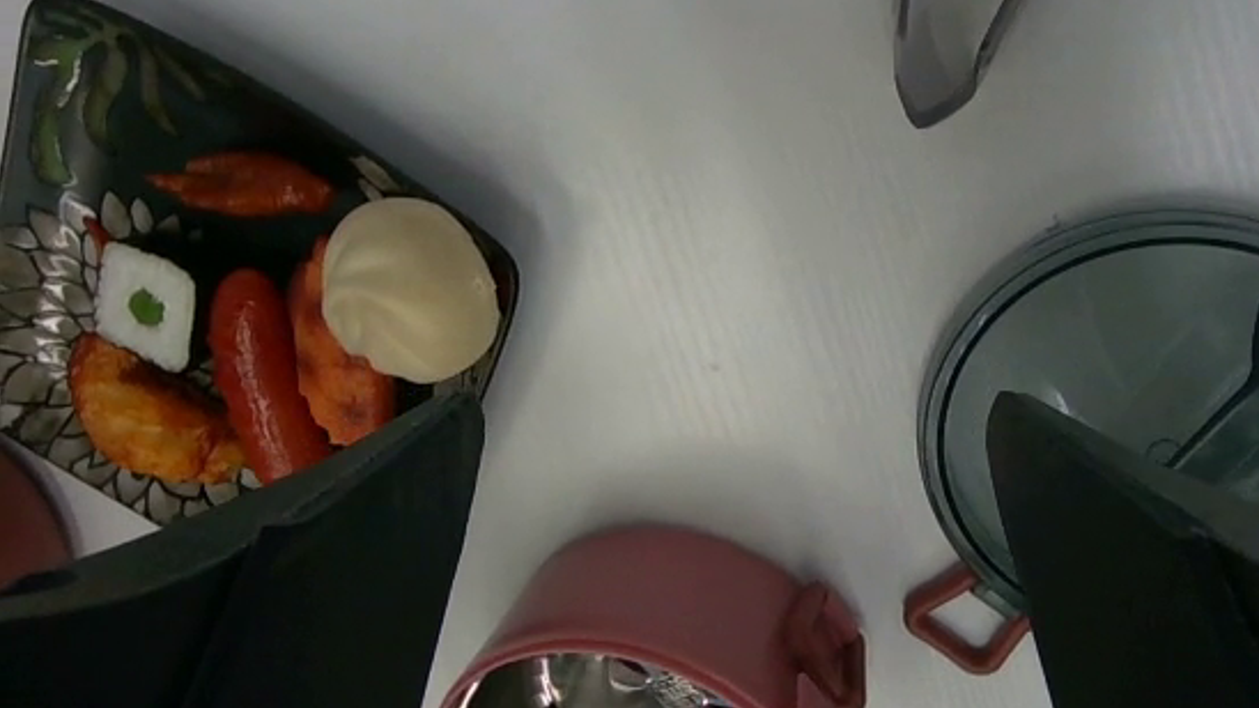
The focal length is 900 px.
1. Quick check: width of the food at x=407, y=283? Measure in m. Just the number.
0.050
2. What's the camera's distance to the food at x=407, y=283? Measure in m. Just the number.
0.260
